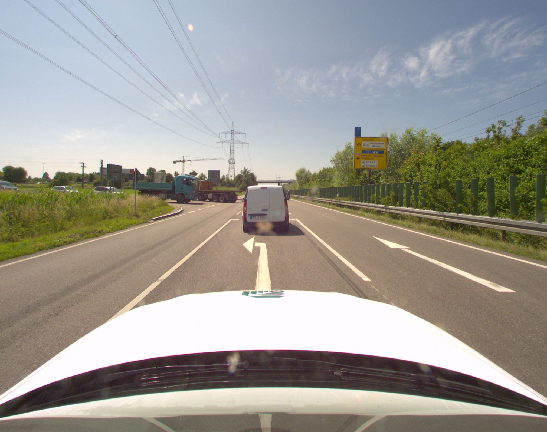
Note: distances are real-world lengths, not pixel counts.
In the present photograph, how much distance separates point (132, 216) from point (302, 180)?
52785 millimetres

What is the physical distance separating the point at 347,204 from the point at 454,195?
1149cm

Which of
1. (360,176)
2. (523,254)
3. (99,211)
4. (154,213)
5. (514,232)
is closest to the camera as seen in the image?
(523,254)

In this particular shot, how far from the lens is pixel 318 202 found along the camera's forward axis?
3214 cm

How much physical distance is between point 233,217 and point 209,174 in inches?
1440

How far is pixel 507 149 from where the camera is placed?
10915 mm

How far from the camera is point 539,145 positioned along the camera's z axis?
32.4 ft

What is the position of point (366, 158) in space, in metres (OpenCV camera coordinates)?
(7.23, -4.52, 20.72)

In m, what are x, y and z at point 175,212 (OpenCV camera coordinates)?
(-6.72, -0.23, 17.59)

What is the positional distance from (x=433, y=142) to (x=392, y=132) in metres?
3.59

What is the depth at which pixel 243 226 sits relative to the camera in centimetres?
1165

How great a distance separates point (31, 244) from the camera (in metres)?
7.37

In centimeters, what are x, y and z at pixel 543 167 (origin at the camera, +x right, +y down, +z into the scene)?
(953, -175, 971)

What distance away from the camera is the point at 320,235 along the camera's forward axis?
9.16 metres

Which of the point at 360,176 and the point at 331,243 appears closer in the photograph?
the point at 331,243

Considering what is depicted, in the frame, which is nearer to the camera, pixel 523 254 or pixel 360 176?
pixel 523 254

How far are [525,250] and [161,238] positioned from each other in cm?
989

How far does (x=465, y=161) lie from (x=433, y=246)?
8.94 meters

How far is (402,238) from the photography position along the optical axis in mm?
8596

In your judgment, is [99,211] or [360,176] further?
[360,176]

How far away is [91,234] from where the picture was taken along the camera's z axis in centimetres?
904

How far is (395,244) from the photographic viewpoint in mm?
7595

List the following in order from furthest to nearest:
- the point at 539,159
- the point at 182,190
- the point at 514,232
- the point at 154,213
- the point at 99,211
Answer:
1. the point at 182,190
2. the point at 154,213
3. the point at 99,211
4. the point at 539,159
5. the point at 514,232
